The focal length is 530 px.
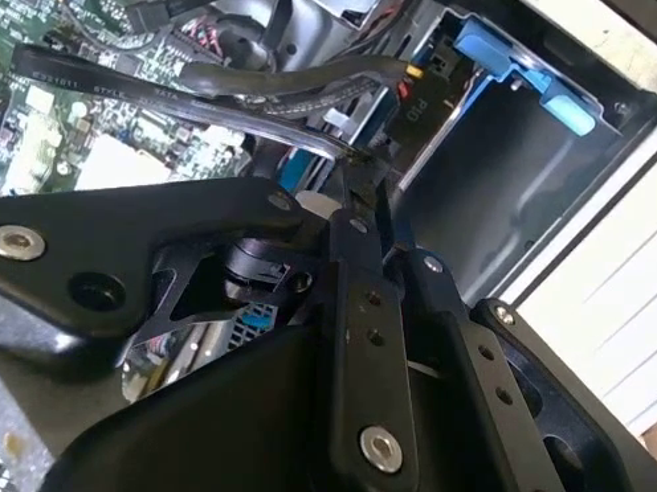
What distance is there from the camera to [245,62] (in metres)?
0.284

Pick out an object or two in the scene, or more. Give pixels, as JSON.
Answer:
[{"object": "flat black cable", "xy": [232, 117]}]

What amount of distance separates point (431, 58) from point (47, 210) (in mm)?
114

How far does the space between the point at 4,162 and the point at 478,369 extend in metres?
0.327

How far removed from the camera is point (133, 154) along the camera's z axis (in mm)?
305

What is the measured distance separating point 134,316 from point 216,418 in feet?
0.056

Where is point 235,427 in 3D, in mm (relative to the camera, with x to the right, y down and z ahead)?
(-12, 23, 68)

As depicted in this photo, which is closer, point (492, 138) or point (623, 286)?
point (492, 138)

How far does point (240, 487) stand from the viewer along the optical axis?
0.203ft

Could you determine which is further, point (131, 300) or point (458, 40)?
point (458, 40)

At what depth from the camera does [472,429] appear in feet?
0.250

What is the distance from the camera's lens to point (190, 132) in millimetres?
302

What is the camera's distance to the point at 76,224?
0.078 m

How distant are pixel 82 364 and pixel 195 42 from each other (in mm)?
243

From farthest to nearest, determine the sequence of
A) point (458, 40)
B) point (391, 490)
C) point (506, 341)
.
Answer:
point (458, 40) > point (506, 341) > point (391, 490)

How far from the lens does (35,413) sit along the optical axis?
64 millimetres

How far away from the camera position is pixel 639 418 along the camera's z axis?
42.8cm

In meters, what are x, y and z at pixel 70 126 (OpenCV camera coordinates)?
(-0.150, -0.070, 0.305)
